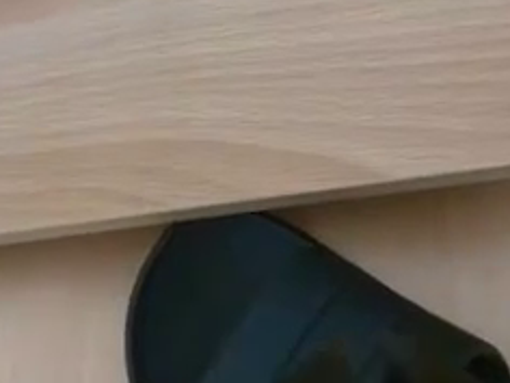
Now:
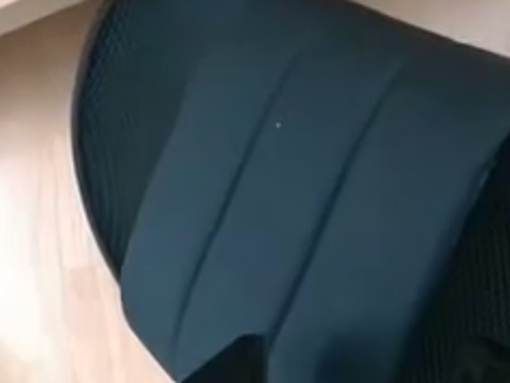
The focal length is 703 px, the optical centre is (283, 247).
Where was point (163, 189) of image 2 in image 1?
[228, 367]
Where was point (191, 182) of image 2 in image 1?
[249, 366]
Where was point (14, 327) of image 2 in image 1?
out of view
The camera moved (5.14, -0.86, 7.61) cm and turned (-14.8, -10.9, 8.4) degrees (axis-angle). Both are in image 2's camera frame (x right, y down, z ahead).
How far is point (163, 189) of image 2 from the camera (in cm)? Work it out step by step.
In image 1: (228, 367)
Lens distortion: small
Corrected for the turn = (228, 367) rotated by (14.8, 10.9, -8.4) degrees = (367, 181)
Parallax in x = 367 − 163 = 204 px
Pixels from centre = 367 − 283 = 84 px
Depth = (focal length × move right − pixels from centre × move ahead) ÷ parallax = (703 × 5.14 − 84 × 7.61) ÷ 204 = (3613.42 − 639.24) ÷ 204 = 2974.18 ÷ 204 = 14.6 cm
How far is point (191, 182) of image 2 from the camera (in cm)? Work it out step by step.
In image 1: (249, 366)
Lens distortion: small
Corrected for the turn = (249, 366) rotated by (14.8, 10.9, -8.4) degrees = (388, 177)
Parallax in x = 388 − 191 = 197 px
Pixels from centre = 388 − 283 = 105 px
Depth = (focal length × move right − pixels from centre × move ahead) ÷ parallax = (703 × 5.14 − 105 × 7.61) ÷ 197 = (3613.42 − 799.05) ÷ 197 = 2814.37 ÷ 197 = 14.3 cm
